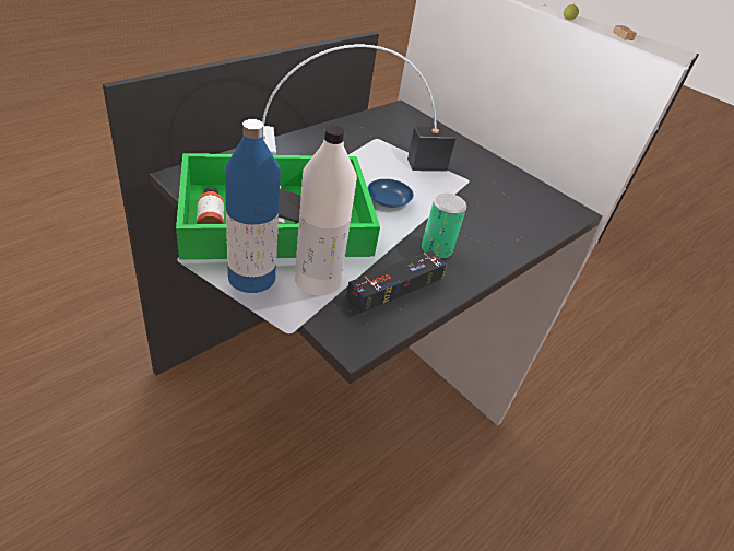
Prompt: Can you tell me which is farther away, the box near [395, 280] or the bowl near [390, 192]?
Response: The bowl.

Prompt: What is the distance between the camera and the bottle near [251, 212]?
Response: Approximately 0.90 meters.

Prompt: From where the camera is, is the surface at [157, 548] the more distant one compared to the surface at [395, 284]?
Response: Yes.

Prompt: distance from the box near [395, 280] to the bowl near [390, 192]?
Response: Approximately 0.34 meters.

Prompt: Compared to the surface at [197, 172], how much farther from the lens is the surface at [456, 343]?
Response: Approximately 0.74 meters.

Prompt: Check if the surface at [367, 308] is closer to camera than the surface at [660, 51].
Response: Yes.

